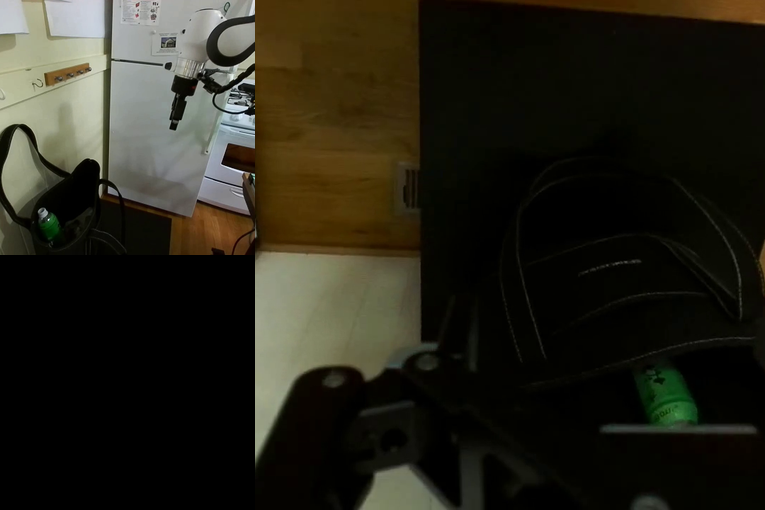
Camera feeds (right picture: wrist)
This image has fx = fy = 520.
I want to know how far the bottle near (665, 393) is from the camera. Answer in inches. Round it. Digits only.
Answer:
27
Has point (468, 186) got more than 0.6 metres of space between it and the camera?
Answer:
Yes.
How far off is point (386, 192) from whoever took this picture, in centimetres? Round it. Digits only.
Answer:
126
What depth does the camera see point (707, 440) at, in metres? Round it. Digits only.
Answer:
0.09
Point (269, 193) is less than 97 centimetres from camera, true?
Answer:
No.
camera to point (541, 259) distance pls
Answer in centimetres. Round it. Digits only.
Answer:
77
